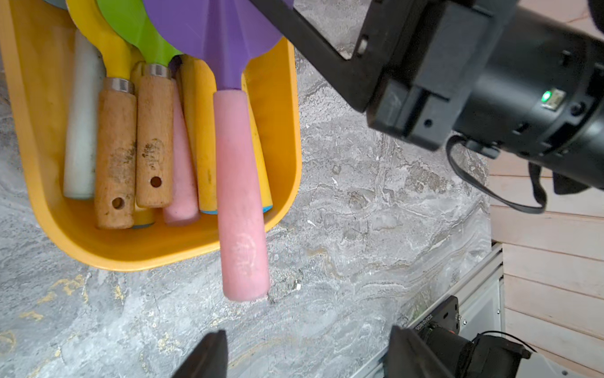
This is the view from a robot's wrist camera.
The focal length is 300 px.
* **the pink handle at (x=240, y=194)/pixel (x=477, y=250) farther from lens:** pixel (x=477, y=250)
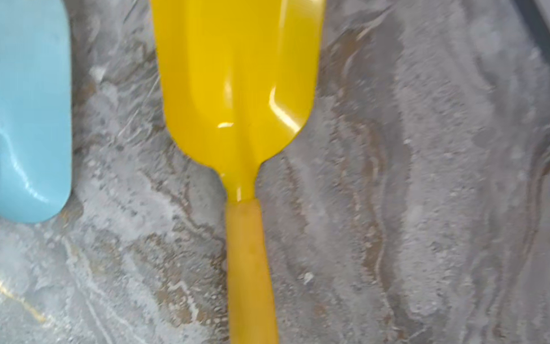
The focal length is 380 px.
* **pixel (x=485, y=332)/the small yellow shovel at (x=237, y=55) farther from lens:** pixel (x=485, y=332)
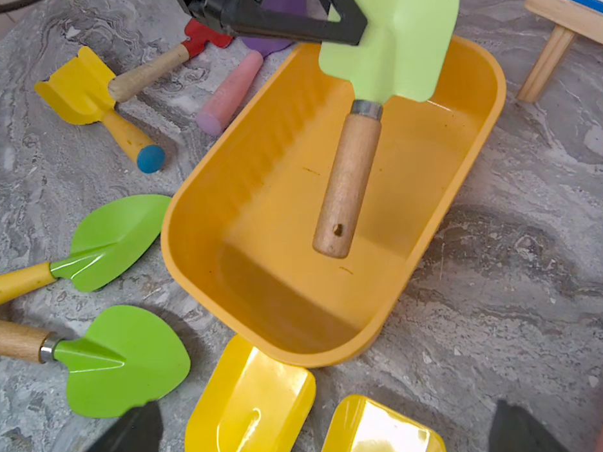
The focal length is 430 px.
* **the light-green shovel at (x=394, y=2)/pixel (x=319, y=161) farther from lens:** pixel (x=319, y=161)
